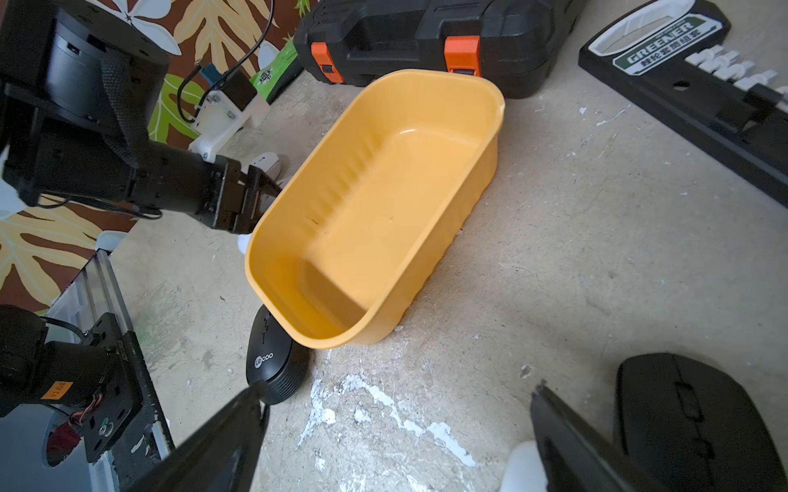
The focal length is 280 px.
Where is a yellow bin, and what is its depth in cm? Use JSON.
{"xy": [354, 234], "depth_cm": 30.4}
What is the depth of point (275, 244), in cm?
28.2
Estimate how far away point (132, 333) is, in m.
0.39
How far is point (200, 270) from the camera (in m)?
0.39
